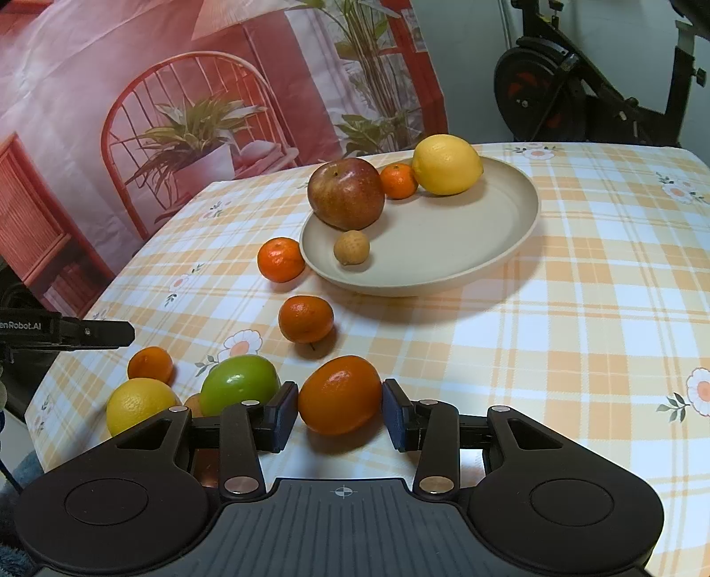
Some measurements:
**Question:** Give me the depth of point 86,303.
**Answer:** The camera is 0.632m from point 86,303.

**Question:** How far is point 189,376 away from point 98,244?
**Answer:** approx 0.592m

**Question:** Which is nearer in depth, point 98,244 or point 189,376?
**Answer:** Closer: point 189,376

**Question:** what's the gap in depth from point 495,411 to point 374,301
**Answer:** About 0.142m.

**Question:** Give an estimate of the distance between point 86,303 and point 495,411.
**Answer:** Somewhere around 0.861m.

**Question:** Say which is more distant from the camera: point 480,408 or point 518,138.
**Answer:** I'd go with point 518,138.

